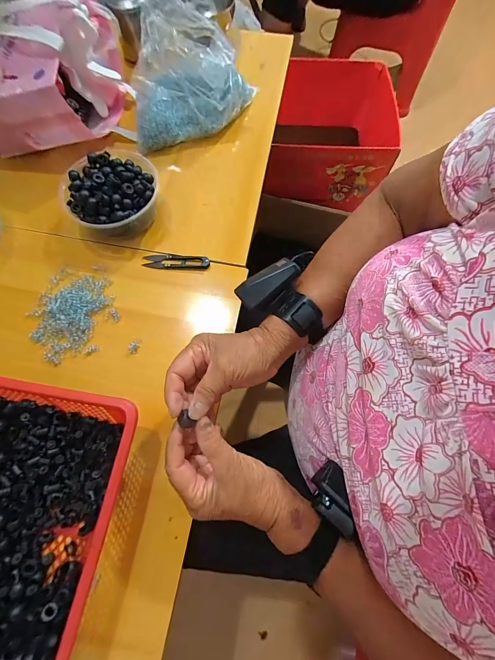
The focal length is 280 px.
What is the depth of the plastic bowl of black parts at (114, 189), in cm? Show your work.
Opposite edges: (59, 193), (158, 193)
True size: about 15.2 cm
Apparent size = 158 - 59 = 99 px
Distance = focal length * true size / apparent size = 280 * 15.2 / 99 = 43.0 cm
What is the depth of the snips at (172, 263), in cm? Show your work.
Opposite edges: (143, 260), (210, 262)
True size: about 10.2 cm
Apparent size = sqrt((210 - 143)^2 + (262 - 260)^2) = 67 px
Distance = focal length * true size / apparent size = 280 * 10.2 / 67 = 42.6 cm
